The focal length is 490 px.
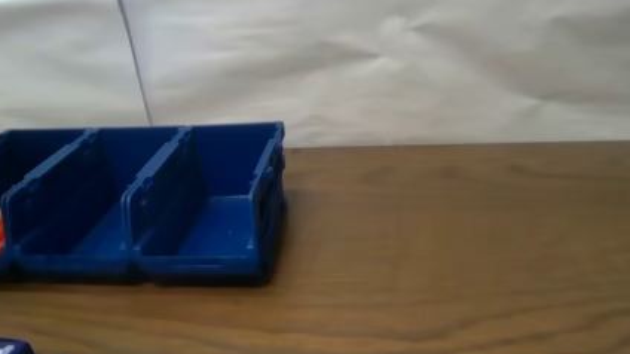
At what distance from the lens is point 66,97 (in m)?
0.618

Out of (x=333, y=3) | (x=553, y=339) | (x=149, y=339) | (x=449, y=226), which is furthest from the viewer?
(x=333, y=3)

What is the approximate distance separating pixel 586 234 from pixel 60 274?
0.440 m

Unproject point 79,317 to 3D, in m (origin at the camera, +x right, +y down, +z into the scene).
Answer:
(-0.177, 0.106, 0.359)

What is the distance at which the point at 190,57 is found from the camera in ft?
1.883

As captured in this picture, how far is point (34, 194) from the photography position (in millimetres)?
392

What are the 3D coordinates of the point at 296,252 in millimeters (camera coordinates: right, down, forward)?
(-16, 65, 418)

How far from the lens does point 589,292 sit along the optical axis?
34.8cm

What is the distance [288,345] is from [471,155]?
0.345 metres

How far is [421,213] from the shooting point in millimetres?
460

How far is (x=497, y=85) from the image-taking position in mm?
550

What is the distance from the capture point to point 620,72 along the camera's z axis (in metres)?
0.534

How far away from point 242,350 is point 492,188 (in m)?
0.308

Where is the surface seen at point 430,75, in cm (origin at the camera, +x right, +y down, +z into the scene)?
(12.9, -11.3, 55.3)

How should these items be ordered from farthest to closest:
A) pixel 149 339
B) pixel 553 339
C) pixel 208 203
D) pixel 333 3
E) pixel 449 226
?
pixel 333 3 → pixel 208 203 → pixel 449 226 → pixel 149 339 → pixel 553 339

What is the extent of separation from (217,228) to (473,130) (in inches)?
12.58

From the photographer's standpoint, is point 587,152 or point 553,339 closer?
point 553,339

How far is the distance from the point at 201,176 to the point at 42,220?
0.145m

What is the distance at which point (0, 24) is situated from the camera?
58.8 centimetres

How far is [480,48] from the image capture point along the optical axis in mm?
534

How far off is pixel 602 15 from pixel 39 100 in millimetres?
660

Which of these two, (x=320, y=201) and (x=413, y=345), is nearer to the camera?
(x=413, y=345)

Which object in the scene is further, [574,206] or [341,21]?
[341,21]
